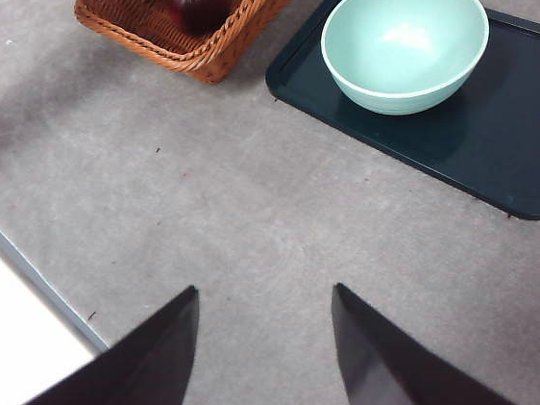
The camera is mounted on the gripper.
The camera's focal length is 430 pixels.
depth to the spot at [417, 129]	35 cm
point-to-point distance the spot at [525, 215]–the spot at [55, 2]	58 cm
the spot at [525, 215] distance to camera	30 cm
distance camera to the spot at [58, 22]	53 cm
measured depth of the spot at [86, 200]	41 cm
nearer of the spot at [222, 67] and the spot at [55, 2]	The spot at [222, 67]
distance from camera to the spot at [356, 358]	10 cm
